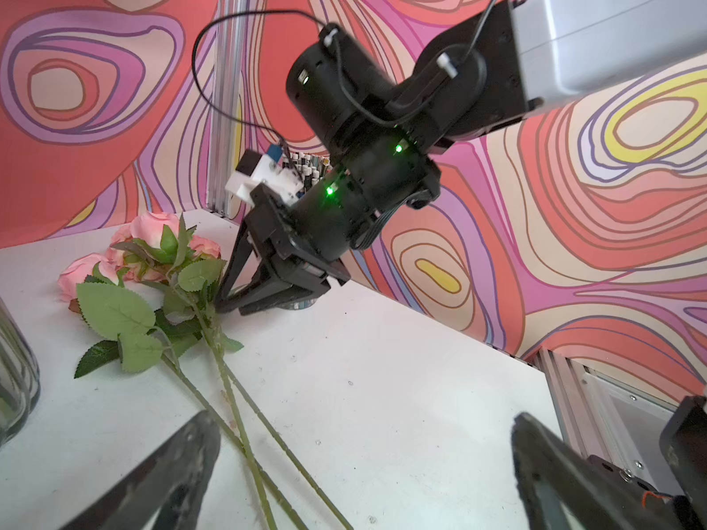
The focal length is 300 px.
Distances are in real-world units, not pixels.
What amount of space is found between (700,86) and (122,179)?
2.754ft

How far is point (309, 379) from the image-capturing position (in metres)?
0.33

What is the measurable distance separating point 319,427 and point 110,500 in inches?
9.41

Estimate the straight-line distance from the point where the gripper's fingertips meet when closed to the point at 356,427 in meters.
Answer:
0.22

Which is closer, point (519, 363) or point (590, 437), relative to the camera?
point (590, 437)

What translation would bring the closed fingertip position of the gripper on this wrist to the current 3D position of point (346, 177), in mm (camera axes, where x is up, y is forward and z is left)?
(113, 136, 7)

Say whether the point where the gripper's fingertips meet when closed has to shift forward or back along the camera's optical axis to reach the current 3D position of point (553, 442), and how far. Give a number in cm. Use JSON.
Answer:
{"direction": "back", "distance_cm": 1.7}

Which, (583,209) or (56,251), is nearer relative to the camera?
(56,251)

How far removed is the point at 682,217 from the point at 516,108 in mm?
427

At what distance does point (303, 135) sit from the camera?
58.7 cm

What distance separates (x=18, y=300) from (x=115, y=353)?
0.14 m

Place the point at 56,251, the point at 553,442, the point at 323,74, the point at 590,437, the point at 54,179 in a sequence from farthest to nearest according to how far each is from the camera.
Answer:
the point at 54,179, the point at 56,251, the point at 590,437, the point at 323,74, the point at 553,442

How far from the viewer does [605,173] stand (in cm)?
41.7

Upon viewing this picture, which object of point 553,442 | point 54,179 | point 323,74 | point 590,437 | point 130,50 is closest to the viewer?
point 553,442

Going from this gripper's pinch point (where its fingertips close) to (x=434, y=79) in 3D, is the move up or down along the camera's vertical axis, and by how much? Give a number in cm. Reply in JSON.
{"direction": "up", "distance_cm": 15.8}

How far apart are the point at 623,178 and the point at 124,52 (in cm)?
75.4

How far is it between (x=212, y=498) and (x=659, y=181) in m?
0.61

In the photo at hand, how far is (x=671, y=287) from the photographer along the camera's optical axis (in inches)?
16.92

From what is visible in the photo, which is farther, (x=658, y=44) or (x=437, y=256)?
(x=437, y=256)

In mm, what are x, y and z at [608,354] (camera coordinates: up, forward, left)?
(-141, 491, -430)

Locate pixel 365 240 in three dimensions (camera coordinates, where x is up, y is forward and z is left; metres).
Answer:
(0.019, 0.245, -0.010)

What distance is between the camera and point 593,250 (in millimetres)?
452

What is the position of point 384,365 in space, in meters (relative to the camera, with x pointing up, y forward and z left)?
(-0.120, 0.380, -0.040)

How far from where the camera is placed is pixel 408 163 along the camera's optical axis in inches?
8.67

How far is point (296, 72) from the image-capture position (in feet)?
0.76

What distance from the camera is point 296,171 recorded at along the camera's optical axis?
350 mm

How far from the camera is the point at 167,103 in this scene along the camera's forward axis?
0.53 m
